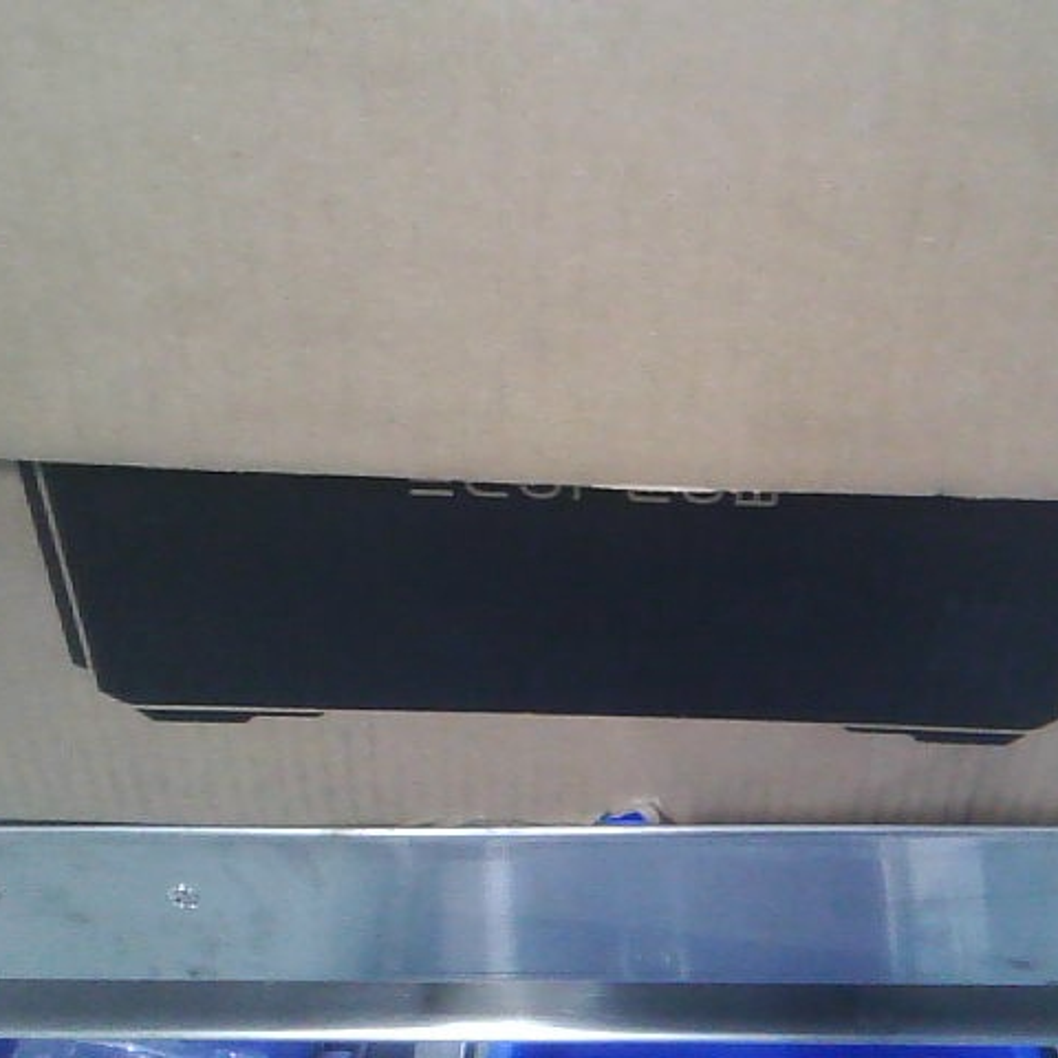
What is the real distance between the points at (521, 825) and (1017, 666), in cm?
13.8
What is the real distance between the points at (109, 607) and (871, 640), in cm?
18.5
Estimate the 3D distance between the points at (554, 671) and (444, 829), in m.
0.062
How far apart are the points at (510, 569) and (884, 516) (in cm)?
8.8
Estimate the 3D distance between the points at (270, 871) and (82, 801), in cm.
5.3
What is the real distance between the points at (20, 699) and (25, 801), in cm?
3.7
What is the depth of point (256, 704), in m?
0.276
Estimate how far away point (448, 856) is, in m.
0.300
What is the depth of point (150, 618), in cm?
26.1
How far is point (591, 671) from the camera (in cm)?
27.2
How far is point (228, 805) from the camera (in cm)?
29.5
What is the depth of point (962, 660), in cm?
27.1
